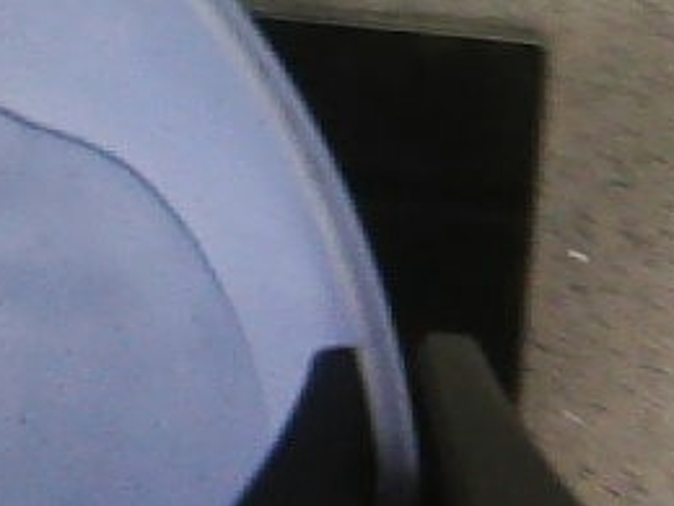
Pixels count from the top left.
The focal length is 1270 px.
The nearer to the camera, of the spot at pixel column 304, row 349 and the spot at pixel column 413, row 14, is the spot at pixel column 304, row 349.
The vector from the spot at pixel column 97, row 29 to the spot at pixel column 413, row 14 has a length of 25.2cm.
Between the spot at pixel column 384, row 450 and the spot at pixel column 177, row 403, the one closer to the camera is the spot at pixel column 384, row 450.
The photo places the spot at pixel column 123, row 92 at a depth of 14.9cm.
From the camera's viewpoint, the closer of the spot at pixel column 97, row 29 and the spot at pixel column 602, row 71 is the spot at pixel column 97, row 29.
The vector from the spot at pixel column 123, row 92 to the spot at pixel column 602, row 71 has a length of 25.3cm.
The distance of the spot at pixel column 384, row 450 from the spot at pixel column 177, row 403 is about 6.2cm.
